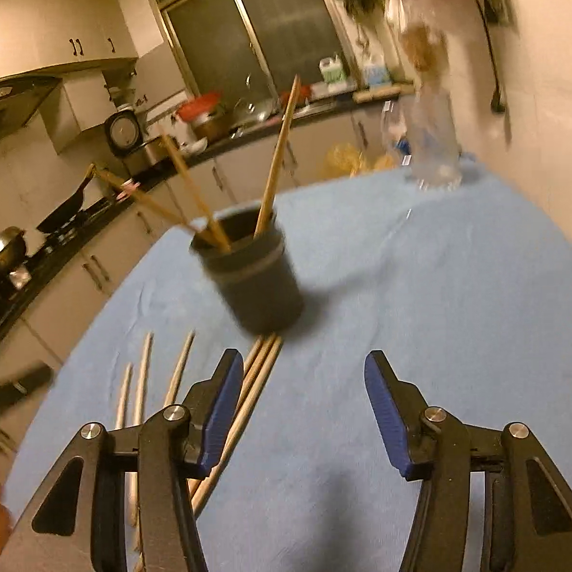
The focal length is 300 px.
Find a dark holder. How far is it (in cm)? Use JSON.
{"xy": [253, 278], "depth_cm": 23.9}
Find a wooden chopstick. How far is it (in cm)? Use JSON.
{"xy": [216, 226], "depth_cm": 26.2}
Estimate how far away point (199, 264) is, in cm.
45.1
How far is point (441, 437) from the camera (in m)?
0.066
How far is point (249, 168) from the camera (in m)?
1.462
